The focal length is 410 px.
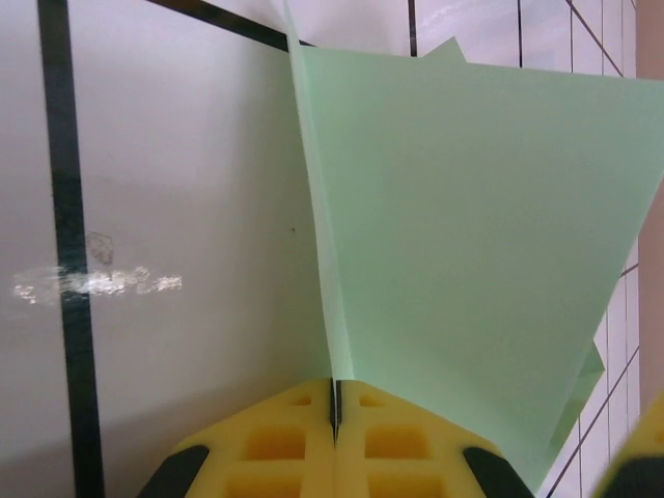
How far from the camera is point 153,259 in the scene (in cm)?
7.1

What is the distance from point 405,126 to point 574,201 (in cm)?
5.2

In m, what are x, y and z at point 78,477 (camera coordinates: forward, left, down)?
(0.062, 0.039, 0.035)

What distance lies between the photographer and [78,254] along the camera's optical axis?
2.46 inches

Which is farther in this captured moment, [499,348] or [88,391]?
[499,348]

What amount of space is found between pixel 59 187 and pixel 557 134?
4.52 inches

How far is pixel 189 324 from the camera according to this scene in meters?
0.076

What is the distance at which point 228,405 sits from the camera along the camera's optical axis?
82 mm

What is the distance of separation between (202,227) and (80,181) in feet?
0.071

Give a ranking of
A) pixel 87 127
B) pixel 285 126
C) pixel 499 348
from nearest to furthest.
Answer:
1. pixel 87 127
2. pixel 285 126
3. pixel 499 348

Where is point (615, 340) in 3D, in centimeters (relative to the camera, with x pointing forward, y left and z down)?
(38.3, -26.9, 8.4)

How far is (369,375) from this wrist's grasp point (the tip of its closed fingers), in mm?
17

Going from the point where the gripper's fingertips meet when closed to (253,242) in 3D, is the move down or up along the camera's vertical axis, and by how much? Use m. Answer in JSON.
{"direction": "up", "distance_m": 0.036}

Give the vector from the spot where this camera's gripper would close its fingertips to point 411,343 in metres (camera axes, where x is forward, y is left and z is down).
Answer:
(0.015, -0.020, -0.010)

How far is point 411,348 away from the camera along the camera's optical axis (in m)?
0.109

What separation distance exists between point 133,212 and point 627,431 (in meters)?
0.540

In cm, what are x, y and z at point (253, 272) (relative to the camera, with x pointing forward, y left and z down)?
(8.6, 1.6, 0.4)

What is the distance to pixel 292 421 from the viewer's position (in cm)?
7.2

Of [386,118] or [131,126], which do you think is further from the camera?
[386,118]

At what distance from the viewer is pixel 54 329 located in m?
0.060

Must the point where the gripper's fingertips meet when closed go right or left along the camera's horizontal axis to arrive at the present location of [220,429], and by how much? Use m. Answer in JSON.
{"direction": "left", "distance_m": 0.020}

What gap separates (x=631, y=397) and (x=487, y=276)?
0.474m

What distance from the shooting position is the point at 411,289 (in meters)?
0.108

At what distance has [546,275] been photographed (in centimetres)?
11.3

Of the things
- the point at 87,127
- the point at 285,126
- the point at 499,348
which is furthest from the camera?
the point at 499,348

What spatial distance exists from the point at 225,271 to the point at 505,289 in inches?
2.95
